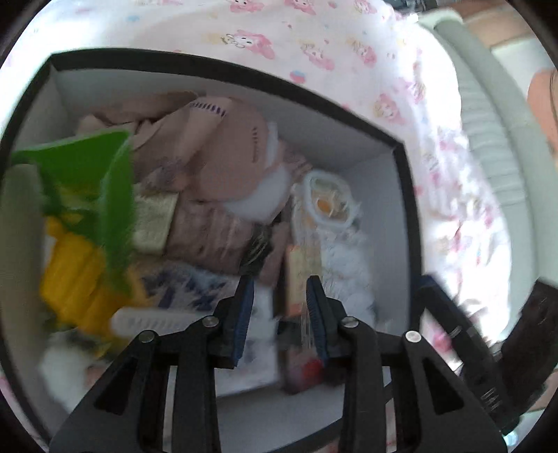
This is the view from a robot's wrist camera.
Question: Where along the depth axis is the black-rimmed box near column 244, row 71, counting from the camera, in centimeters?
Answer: I'd say 11.5 cm.

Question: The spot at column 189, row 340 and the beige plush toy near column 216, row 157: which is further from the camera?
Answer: That's the beige plush toy near column 216, row 157.

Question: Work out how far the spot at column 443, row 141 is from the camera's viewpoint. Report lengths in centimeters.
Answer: Depth: 41.9 cm.

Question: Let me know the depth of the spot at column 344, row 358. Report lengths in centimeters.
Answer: I'd estimate 6.4 cm.

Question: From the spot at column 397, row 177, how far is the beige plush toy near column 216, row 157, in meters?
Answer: ~0.177 m

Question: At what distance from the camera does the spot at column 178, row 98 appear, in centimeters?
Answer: Roughly 11.6 cm from the viewpoint.

